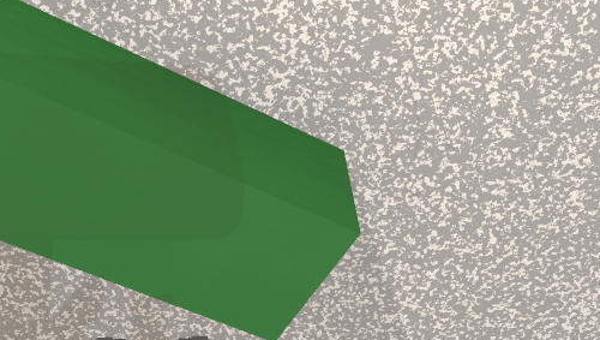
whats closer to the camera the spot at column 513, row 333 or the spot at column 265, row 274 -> spot at column 265, row 274
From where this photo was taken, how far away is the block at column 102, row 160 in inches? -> 7.1
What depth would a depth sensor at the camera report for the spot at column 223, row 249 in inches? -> 7.7
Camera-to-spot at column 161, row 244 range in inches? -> 7.6
